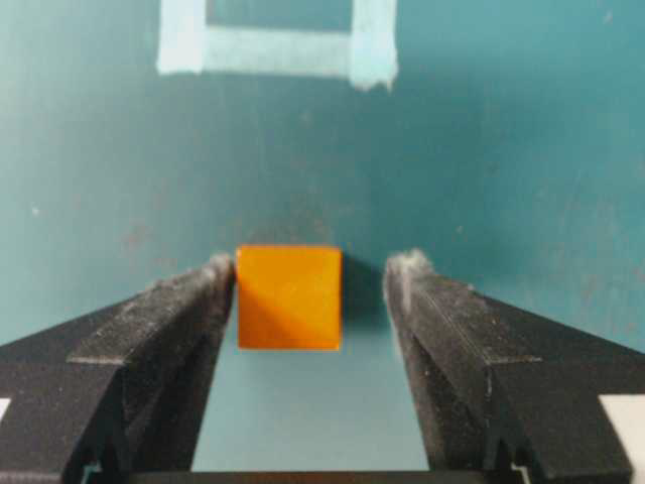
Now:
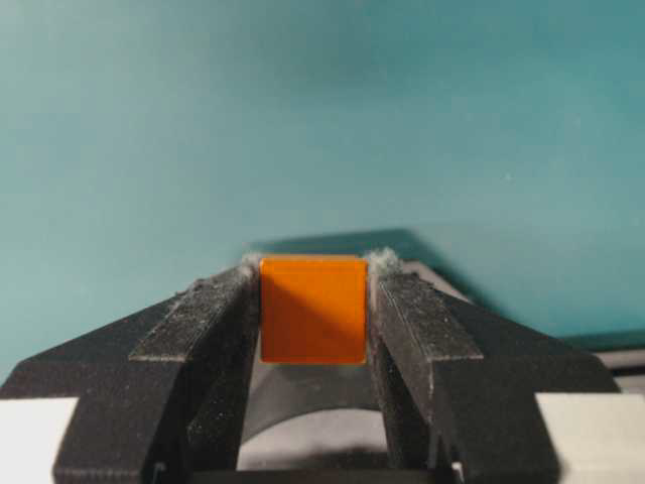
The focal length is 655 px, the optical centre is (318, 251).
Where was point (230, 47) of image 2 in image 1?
out of view
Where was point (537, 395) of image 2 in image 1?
on the gripper
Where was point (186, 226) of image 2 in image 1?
out of view
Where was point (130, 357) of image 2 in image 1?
on the gripper
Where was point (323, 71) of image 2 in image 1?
out of view
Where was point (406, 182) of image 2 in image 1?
out of view
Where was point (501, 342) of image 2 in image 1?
on the gripper
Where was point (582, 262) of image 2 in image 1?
out of view
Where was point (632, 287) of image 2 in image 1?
out of view
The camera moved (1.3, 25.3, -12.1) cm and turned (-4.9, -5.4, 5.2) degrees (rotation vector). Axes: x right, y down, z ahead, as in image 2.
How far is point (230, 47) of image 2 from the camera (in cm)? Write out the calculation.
Same point in image 1: out of view, so can't triangulate
Depth by eye ≈ 28.0 cm
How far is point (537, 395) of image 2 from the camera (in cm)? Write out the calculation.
Same point in image 1: it moves with the camera, so can't triangulate
Depth by eye ≈ 7.9 cm
